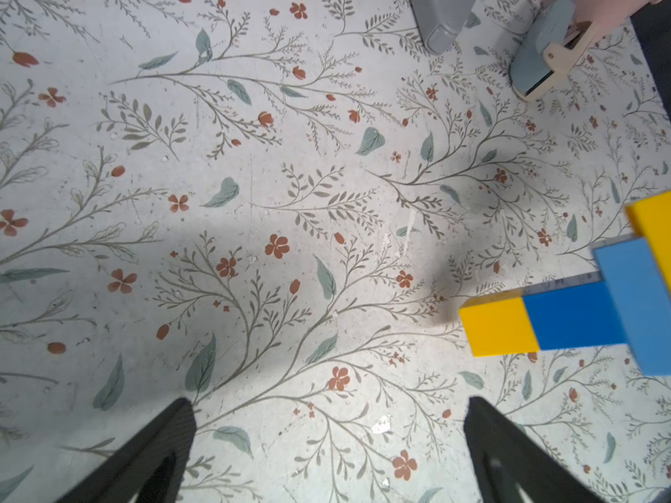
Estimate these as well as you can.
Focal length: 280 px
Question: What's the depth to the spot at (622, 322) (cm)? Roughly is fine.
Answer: 15cm

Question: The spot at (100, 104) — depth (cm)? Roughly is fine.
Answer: 18cm

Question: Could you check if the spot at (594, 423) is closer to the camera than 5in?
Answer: No

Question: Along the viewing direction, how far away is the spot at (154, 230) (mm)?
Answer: 173mm

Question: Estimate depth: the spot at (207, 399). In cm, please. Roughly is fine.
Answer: 16cm

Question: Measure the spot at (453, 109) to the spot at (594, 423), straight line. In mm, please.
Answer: 313mm

